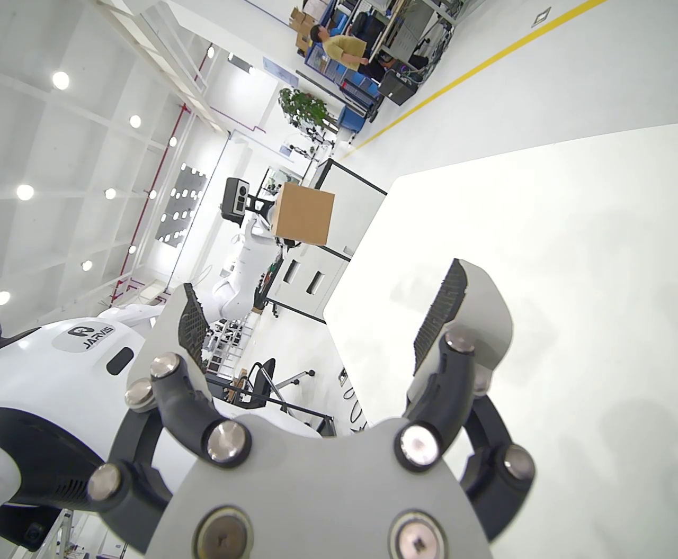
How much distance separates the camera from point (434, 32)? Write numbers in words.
three hundred seventy centimetres

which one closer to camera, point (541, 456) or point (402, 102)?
point (541, 456)

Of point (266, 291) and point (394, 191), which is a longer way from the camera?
point (266, 291)

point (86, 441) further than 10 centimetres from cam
yes

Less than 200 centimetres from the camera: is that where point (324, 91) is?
no

